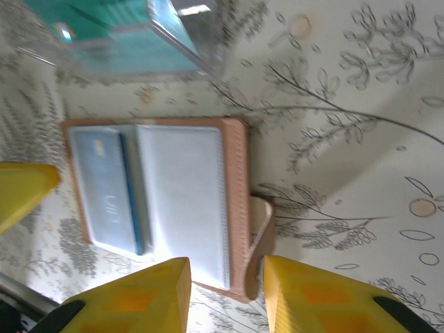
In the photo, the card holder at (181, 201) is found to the left of the gripper.
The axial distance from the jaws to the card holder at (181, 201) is 0.061 metres.
